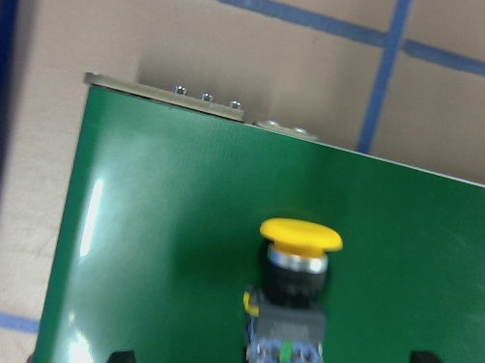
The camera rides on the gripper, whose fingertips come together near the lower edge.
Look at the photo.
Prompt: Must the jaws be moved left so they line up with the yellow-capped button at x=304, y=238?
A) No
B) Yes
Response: A

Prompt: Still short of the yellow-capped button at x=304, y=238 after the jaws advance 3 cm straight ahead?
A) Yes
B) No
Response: A

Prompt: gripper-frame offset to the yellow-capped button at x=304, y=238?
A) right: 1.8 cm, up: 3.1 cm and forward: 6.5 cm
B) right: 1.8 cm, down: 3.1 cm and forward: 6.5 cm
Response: A

